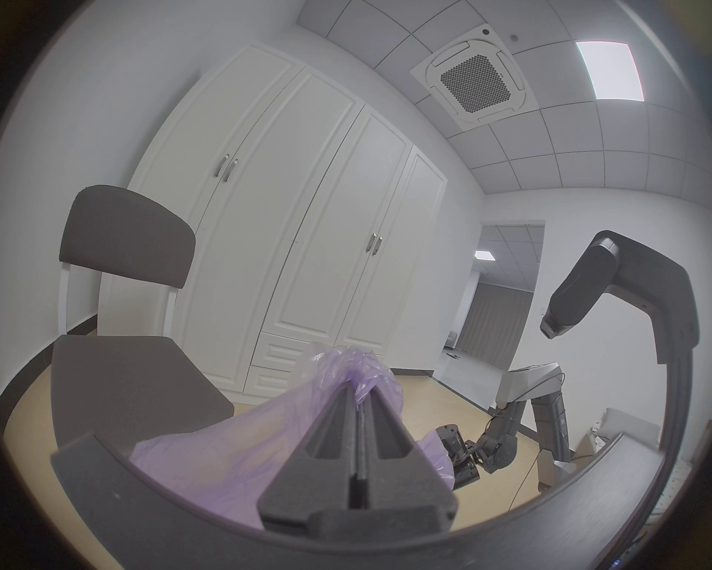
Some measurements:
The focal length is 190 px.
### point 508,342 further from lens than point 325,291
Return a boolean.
True

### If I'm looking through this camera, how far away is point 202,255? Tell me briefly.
Approximately 652 mm.

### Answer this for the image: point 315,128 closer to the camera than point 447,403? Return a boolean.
True

